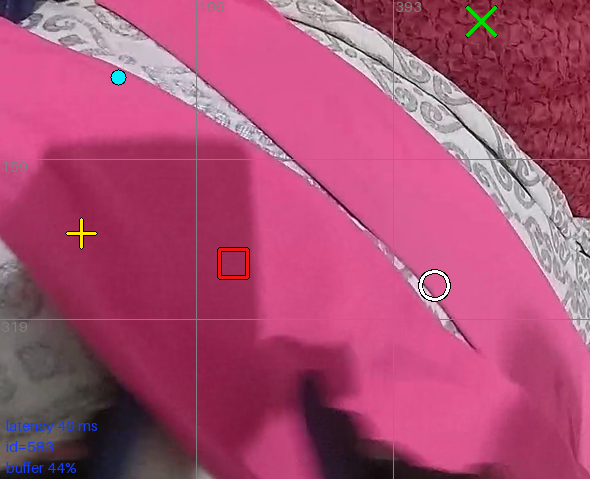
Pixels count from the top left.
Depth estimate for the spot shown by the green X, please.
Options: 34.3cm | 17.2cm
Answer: 34.3cm
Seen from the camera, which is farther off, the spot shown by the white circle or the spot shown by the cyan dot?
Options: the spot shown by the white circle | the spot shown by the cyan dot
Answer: the spot shown by the white circle
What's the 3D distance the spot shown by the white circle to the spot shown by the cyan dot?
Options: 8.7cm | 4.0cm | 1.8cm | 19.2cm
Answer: 19.2cm
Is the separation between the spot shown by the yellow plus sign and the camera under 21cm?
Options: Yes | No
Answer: Yes
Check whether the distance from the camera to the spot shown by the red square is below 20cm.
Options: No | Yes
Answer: Yes
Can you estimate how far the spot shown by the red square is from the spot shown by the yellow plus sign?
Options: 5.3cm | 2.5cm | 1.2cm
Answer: 5.3cm
